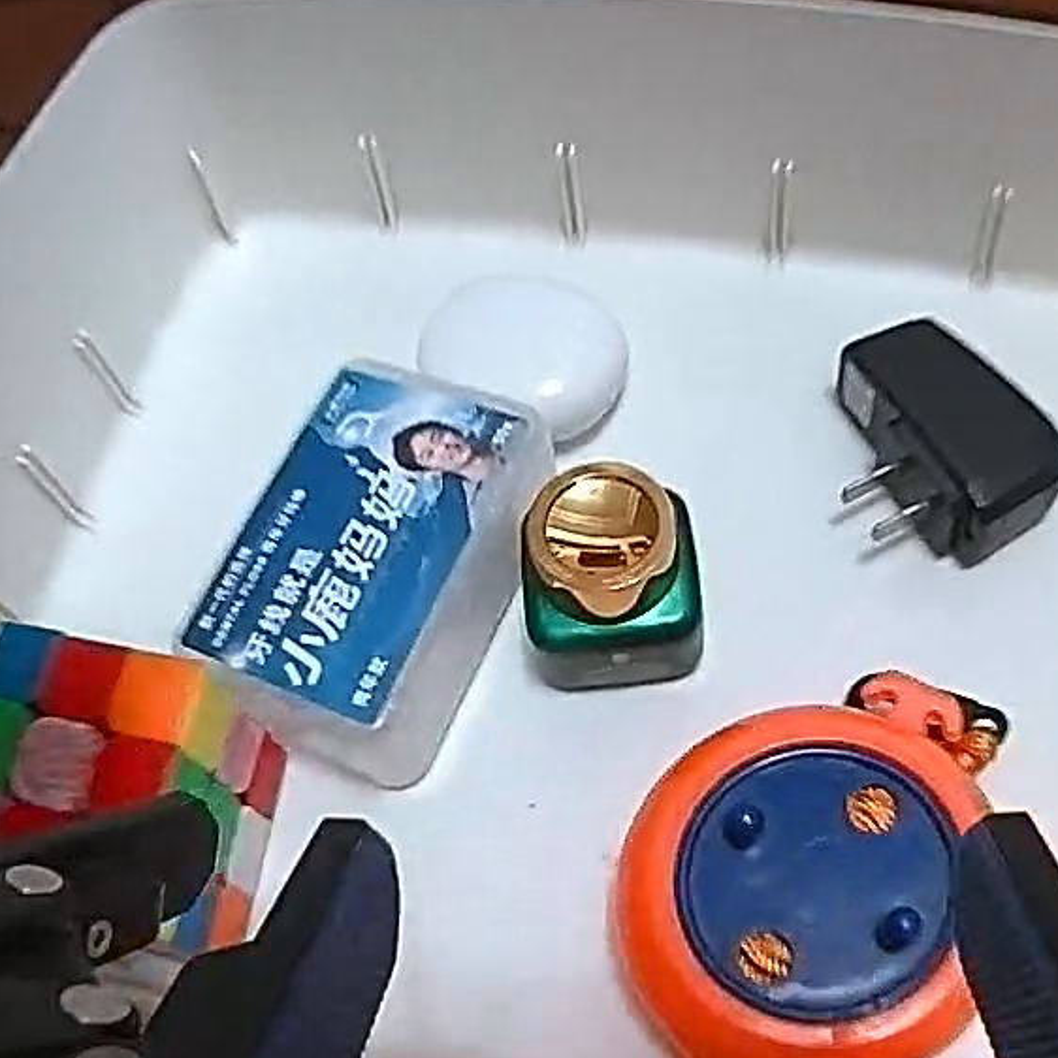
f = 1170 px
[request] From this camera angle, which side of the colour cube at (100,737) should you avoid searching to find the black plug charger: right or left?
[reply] left
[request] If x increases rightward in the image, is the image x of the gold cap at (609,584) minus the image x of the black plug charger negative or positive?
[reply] negative
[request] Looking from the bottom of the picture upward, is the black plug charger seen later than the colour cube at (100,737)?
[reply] yes
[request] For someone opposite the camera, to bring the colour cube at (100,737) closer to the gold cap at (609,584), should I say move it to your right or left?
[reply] left
